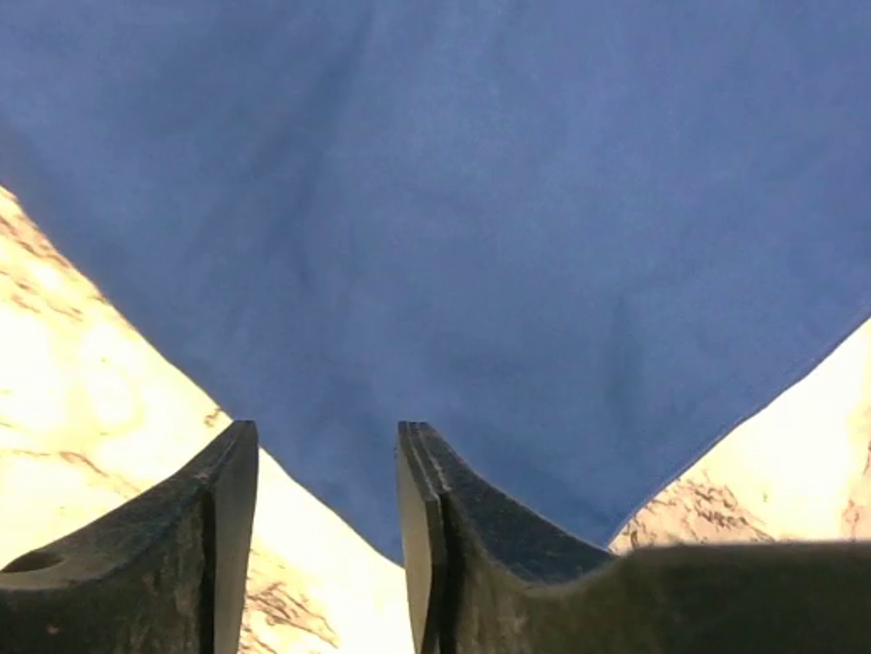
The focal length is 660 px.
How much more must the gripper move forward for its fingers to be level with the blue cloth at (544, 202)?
around 8.7 cm
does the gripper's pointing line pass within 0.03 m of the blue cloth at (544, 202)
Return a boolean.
false
